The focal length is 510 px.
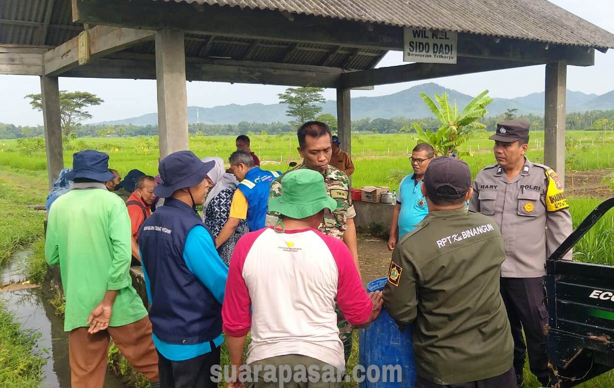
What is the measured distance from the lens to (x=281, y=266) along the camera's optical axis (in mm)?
1937

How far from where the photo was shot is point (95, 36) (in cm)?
593

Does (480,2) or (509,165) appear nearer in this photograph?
(509,165)

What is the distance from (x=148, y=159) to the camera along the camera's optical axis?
2981 cm

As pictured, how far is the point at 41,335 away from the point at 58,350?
38cm

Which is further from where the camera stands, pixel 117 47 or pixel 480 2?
pixel 480 2

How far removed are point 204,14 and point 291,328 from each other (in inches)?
154

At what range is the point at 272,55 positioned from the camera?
938cm

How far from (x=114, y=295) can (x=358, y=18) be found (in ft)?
12.4

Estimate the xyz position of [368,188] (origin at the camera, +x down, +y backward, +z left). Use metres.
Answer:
(-0.10, -8.88, -1.08)

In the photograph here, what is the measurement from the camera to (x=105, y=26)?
225 inches

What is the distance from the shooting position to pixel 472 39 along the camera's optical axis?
23.3 ft

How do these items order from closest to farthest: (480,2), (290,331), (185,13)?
(290,331)
(185,13)
(480,2)

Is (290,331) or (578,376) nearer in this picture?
(290,331)

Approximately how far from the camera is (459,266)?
2049mm

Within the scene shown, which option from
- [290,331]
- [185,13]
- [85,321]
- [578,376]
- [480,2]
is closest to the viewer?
[290,331]

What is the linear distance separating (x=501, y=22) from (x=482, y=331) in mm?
5962

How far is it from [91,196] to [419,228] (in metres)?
1.96

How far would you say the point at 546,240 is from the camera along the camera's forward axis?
3.23 meters

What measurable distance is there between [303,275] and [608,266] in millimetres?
1369

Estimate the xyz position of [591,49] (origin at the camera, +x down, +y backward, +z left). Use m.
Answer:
(-2.35, -8.24, -4.61)

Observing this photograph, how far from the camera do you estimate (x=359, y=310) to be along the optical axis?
7.03 ft

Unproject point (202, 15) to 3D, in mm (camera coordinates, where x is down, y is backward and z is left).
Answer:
(-1743, -4961, 1018)
